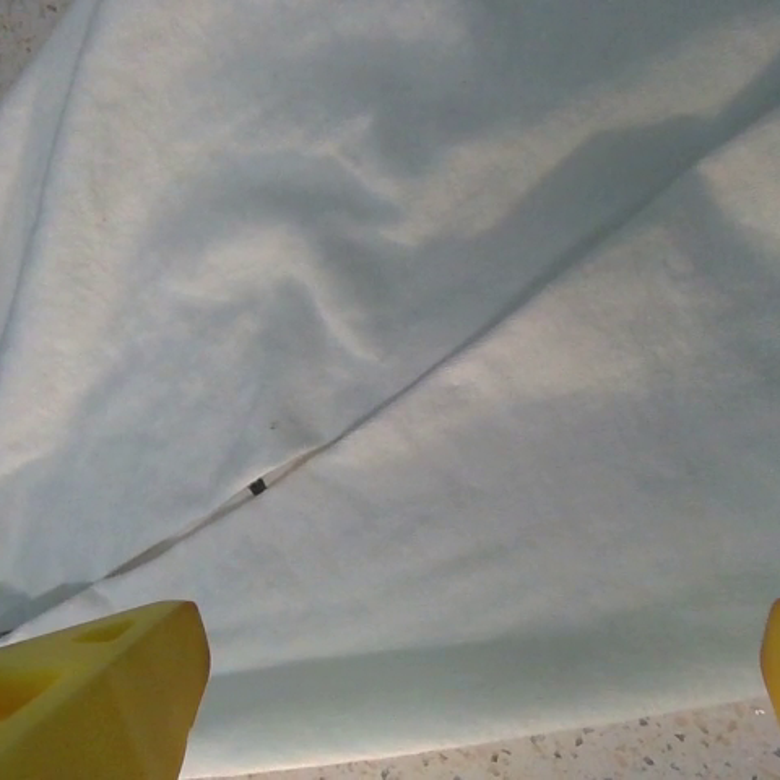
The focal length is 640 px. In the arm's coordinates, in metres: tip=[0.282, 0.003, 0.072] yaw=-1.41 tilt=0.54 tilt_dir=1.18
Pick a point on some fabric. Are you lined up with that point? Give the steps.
Fabric: at (577, 309)
Spot straight below the gripper: (603, 500)
Error right in the image ≈ -0.006 m
Error up in the image ≈ 0.044 m
Image right, in the arm's axes = (cos(yaw), sin(yaw)) = (cos(-1.41), sin(-1.41)) = (0.160, -0.987)
Image up, in the arm's axes = (-sin(yaw), cos(yaw)) = (0.987, 0.160)
Move = error right * image right + error up * image up = -0.006 * (0.160, -0.987) + 0.044 * (0.987, 0.160) = (0.042, 0.013) m
New position = tip + move = (0.282, 0.003) + (0.042, 0.013) = (0.324, 0.016) m
Length of the move = sqrt(0.042^2 + 0.013^2) = 0.044 m
Lined up (within 0.02 m)? 0.044 >= 0.02, so no
